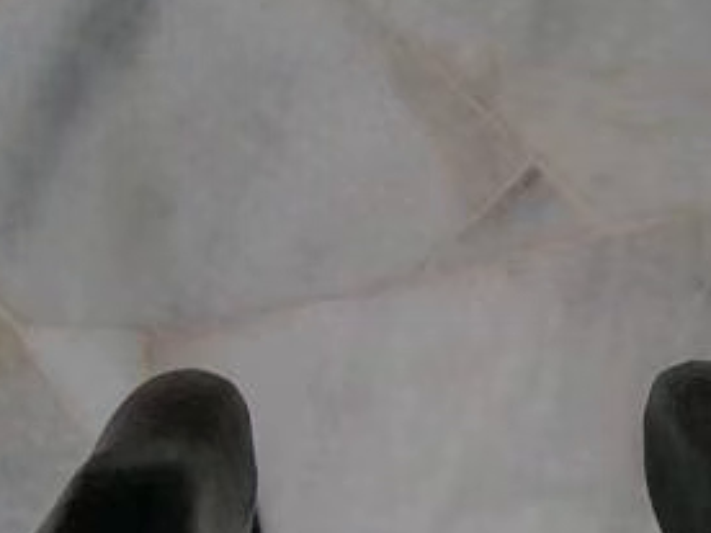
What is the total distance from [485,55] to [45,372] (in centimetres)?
36.4

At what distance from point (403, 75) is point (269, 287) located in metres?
0.169

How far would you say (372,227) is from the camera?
69.7 cm

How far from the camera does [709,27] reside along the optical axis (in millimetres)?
725

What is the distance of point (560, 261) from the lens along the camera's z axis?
0.696 m

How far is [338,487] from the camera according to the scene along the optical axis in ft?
2.205

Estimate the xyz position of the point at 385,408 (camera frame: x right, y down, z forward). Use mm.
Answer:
(19, 94, 680)

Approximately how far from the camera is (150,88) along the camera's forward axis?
0.708 metres

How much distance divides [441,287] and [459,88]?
135 mm

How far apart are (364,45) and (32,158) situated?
0.236 metres

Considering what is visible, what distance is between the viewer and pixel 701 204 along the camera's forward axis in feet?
2.310

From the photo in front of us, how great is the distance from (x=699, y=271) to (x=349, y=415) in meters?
0.253

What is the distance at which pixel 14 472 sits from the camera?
67.2 centimetres

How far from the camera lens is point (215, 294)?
690 mm

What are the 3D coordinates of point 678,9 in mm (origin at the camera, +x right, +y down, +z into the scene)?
(221, -175, 725)

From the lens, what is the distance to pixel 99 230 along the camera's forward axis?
0.695 meters

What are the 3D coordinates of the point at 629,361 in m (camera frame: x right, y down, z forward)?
(0.181, 0.064, 0.687)

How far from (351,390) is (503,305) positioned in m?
0.115
